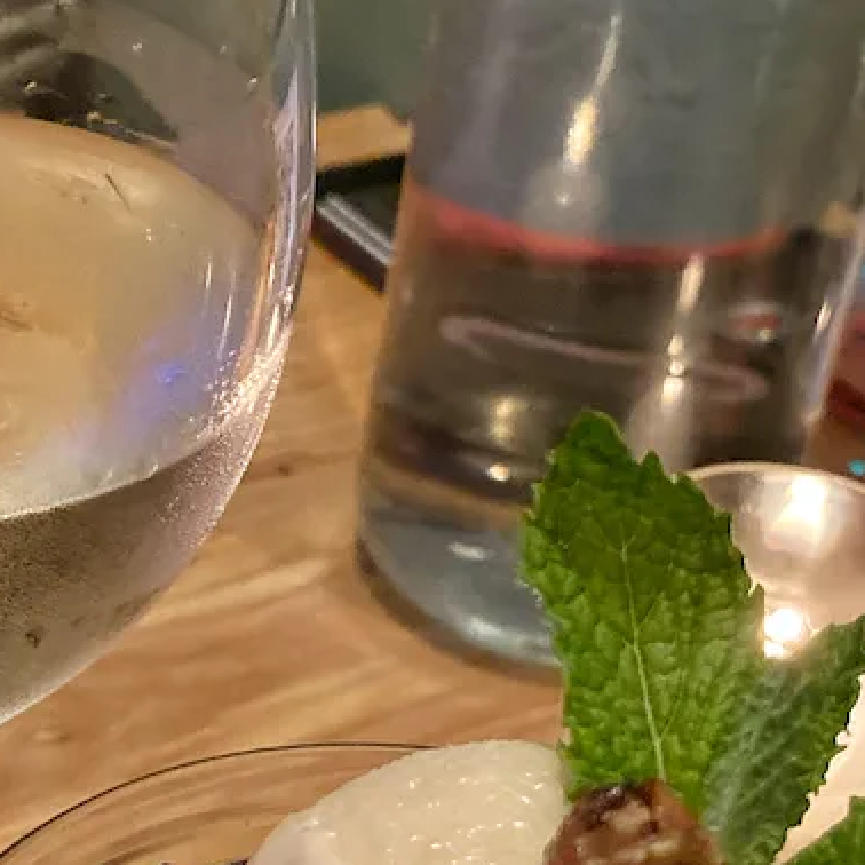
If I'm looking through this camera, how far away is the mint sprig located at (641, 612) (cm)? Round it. 27 cm.
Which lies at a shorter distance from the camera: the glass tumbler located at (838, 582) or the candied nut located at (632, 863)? The candied nut.
